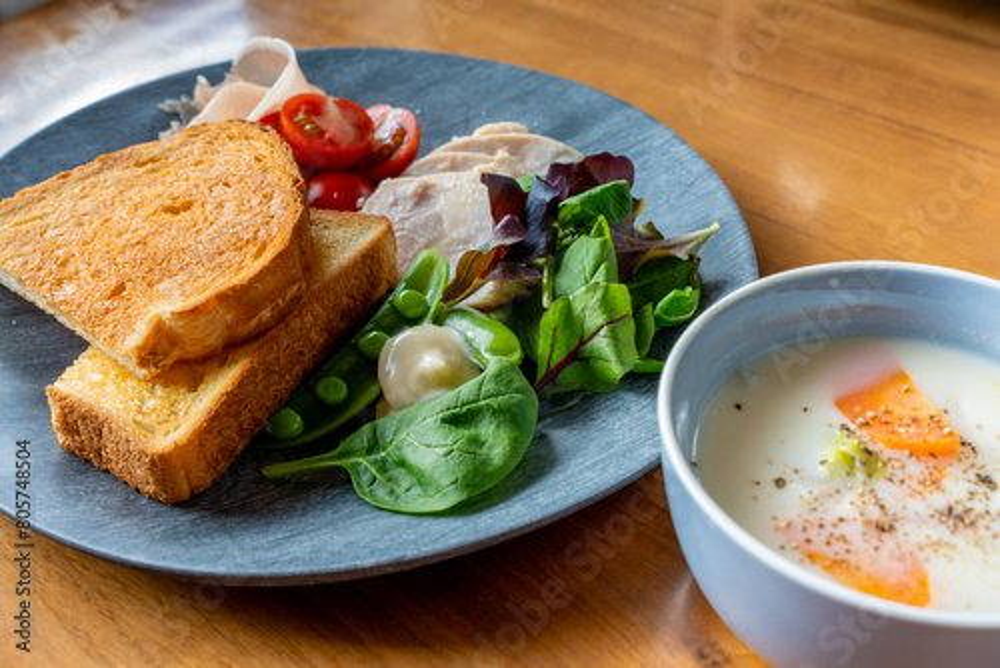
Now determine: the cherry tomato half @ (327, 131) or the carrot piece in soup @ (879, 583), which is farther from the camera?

the cherry tomato half

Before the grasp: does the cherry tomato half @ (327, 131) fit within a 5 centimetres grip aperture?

yes

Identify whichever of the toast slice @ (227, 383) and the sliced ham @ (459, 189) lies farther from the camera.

the sliced ham

